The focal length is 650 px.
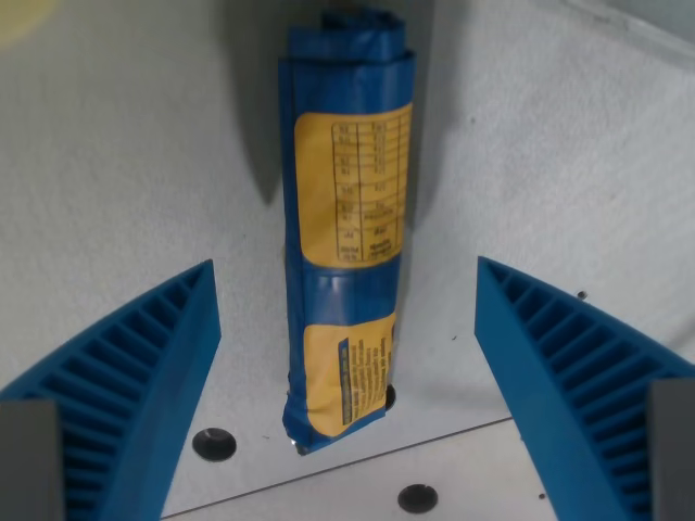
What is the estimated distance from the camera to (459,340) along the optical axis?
0.841 feet

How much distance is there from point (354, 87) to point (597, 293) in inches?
5.05

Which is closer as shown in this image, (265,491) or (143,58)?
(143,58)

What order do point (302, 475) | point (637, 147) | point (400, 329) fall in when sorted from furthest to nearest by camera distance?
point (302, 475), point (400, 329), point (637, 147)

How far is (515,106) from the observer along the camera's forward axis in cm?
21.4

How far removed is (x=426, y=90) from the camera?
211 mm

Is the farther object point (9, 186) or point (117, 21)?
point (9, 186)

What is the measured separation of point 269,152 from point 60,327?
0.350 ft

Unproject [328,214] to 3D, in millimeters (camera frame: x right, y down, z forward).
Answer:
(-7, -16, 201)

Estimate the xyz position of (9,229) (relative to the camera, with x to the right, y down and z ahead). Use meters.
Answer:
(-0.118, -0.013, 0.229)

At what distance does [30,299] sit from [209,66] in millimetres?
110

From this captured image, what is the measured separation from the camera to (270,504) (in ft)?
0.97

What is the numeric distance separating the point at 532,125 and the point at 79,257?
163 mm

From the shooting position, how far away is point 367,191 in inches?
7.69

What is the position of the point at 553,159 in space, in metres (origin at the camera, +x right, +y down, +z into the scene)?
(0.068, -0.037, 0.222)

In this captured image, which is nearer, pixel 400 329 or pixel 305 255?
pixel 305 255

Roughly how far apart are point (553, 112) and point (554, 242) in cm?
4.8

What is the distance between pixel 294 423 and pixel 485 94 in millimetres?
135

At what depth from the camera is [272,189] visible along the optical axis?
0.739 feet

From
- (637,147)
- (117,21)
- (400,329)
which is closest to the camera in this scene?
(117,21)

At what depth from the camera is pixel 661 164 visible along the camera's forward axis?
8.82 inches

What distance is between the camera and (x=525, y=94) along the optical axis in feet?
0.69

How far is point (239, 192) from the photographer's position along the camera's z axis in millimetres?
225
